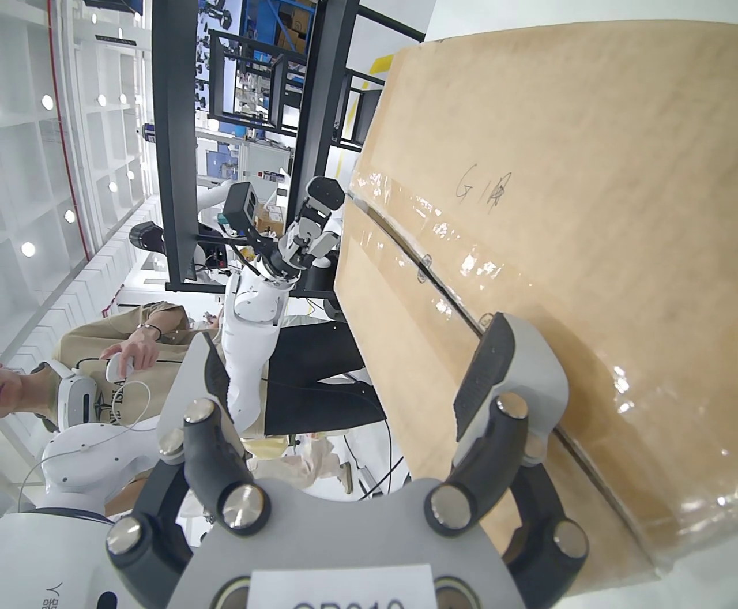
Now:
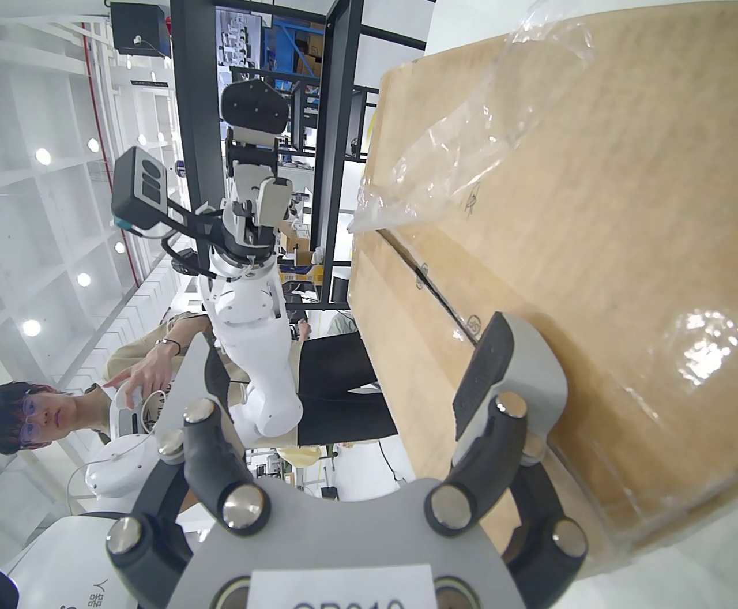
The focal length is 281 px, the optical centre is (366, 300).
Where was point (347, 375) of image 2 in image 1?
[319, 364]
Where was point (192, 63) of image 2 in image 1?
[172, 20]
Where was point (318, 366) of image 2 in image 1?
[294, 354]
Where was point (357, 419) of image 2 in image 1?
[327, 410]
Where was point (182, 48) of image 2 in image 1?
[163, 2]
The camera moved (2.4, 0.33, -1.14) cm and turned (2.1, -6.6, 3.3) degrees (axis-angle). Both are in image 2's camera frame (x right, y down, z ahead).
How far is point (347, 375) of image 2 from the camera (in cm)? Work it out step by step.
Same point in image 1: (319, 364)
Lens distortion: small
Corrected for the turn = (319, 364) rotated by (-2.1, 6.6, -3.3) degrees = (356, 376)
Disparity in x = 356 − 347 = 9 px, too small to triangulate
Depth ≈ 81.8 cm
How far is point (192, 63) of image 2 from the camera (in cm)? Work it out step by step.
Same point in image 1: (172, 20)
Lens distortion: too large to triangulate
Depth ≈ 54.2 cm
